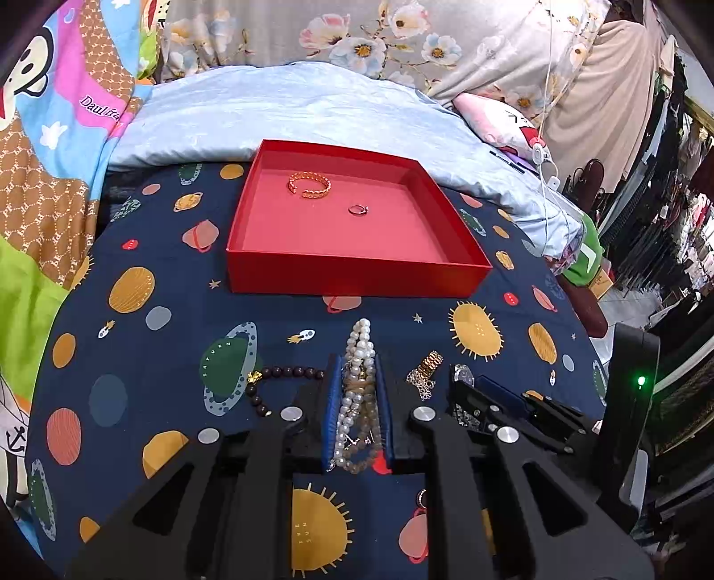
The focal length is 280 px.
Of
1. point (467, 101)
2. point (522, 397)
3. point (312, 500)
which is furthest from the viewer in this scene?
point (467, 101)

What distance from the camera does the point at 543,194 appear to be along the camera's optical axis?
61.2 centimetres

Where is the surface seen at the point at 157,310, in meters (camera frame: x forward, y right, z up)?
(0.187, -0.169, -0.018)

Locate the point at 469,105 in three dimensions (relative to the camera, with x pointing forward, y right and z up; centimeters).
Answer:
(88.1, 46.5, 76.5)

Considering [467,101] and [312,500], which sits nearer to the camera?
[312,500]

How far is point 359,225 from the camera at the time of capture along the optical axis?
0.322 m

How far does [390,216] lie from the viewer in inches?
13.85

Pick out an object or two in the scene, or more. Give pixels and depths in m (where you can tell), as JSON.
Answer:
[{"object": "small silver ring", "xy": [357, 210]}, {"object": "shallow red cardboard tray", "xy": [357, 272], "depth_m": 0.223}, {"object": "bundled white pearl strand", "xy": [357, 393]}, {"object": "gold chain-link cuff bracelet", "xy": [309, 184]}]

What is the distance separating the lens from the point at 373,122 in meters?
0.545

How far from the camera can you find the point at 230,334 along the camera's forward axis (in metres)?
0.194

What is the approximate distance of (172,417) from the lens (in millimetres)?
142

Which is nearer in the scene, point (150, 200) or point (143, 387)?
point (143, 387)

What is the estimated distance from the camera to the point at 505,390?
18.9 centimetres

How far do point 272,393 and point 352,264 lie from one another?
11.4 cm

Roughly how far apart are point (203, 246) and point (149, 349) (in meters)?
0.120

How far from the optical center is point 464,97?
0.897m

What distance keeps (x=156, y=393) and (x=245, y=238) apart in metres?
0.173

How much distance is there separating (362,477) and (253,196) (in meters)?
0.308
